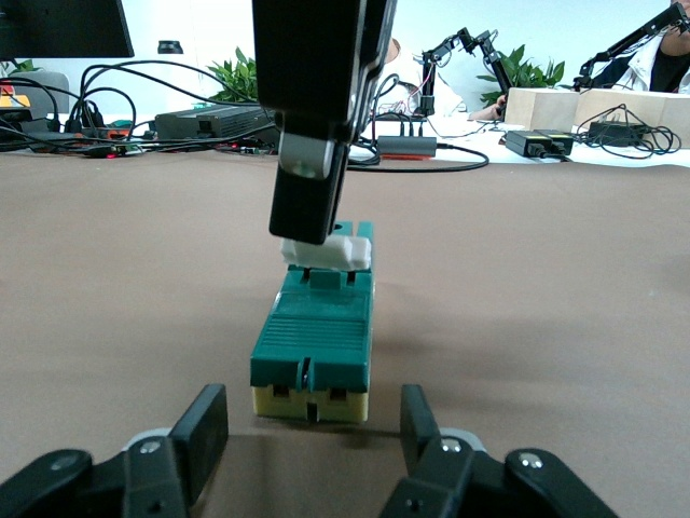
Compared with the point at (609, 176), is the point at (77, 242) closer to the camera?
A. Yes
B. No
A
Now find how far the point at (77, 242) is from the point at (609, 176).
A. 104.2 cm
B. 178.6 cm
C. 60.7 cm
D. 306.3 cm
C
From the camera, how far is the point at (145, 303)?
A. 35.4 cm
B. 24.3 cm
B
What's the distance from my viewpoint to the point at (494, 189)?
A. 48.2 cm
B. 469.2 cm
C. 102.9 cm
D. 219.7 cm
A
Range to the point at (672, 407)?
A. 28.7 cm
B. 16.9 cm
B
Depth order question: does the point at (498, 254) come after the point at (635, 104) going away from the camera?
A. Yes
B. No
B
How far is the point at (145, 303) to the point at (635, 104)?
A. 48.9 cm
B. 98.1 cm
B
